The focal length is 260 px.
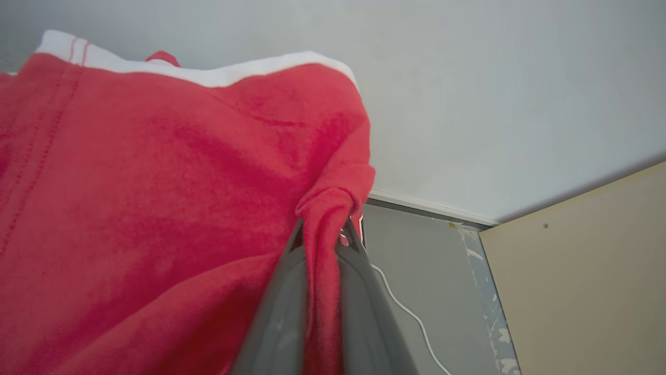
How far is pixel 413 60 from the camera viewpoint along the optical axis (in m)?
0.349

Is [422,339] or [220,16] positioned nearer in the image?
[220,16]

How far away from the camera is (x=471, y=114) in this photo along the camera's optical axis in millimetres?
447

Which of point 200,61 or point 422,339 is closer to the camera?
point 200,61

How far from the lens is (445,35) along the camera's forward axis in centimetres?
32.6

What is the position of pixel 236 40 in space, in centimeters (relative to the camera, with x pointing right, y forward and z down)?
(-12.2, 31.8, -20.8)

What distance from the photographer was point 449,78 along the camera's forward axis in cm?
37.7

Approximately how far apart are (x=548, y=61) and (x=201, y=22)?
48.4cm

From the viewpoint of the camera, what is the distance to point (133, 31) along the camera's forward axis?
0.983 ft

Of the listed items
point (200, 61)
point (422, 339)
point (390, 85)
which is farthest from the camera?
point (422, 339)

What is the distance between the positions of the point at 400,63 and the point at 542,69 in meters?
0.231

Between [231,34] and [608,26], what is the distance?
49.8 cm

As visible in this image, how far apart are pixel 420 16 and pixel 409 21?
0.013m

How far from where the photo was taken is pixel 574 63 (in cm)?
37.0

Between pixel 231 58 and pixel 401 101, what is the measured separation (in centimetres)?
25.4

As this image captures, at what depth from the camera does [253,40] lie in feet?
1.041

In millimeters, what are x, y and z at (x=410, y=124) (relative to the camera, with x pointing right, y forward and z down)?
(135, 448, -144)

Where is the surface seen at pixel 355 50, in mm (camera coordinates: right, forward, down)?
(28, 334, -205)

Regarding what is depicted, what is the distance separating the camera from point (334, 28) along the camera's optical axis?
311 mm

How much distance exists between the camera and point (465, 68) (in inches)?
14.50

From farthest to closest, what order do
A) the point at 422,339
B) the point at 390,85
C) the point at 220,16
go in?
the point at 422,339, the point at 390,85, the point at 220,16

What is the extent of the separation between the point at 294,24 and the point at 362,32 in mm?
84
